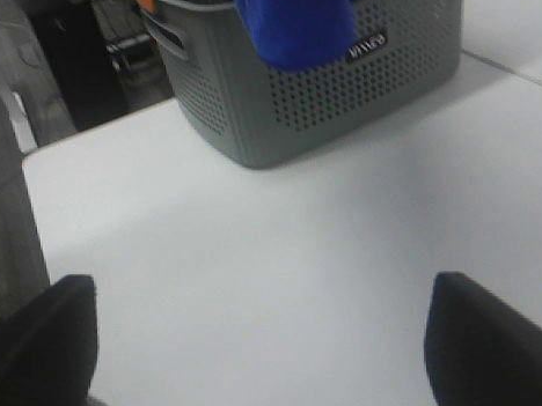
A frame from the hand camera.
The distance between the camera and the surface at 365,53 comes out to 0.59 m.
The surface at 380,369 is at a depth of 0.43 m.
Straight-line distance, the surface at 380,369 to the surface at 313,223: 0.17 m.
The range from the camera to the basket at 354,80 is 0.60 m.
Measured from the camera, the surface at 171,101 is 0.79 m away.
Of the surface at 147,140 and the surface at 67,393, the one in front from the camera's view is the surface at 67,393.
